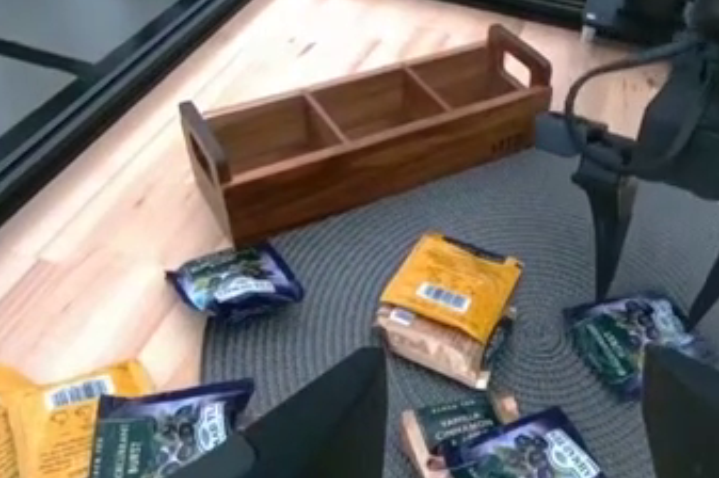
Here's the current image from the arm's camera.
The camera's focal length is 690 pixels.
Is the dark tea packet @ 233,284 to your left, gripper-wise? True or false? True
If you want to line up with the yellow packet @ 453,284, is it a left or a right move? Left
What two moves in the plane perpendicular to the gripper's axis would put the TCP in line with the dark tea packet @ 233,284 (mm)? 133 mm left, then 86 mm down
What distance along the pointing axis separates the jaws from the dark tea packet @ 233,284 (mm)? 255 mm
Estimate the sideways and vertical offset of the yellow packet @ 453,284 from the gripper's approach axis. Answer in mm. 13 mm left, then 96 mm down
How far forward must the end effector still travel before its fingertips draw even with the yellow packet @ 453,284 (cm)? 28.3 cm
